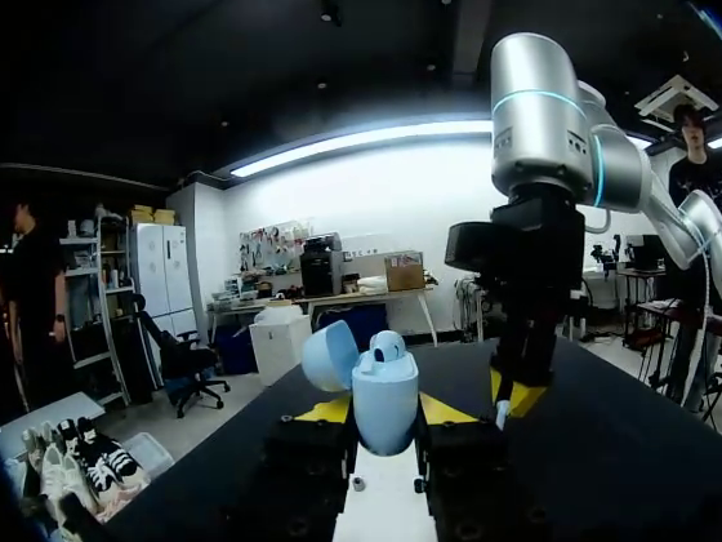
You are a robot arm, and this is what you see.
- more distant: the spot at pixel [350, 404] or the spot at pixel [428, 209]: The spot at pixel [428, 209]
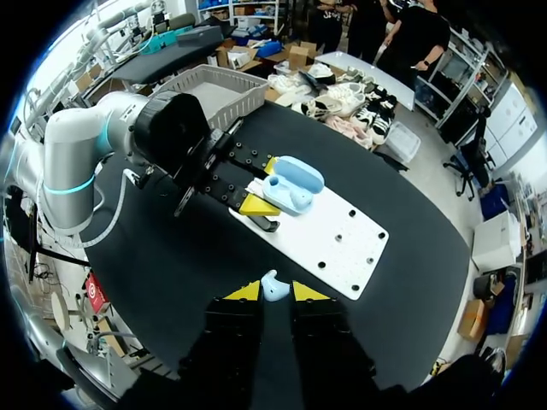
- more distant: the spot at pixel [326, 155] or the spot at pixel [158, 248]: The spot at pixel [326, 155]
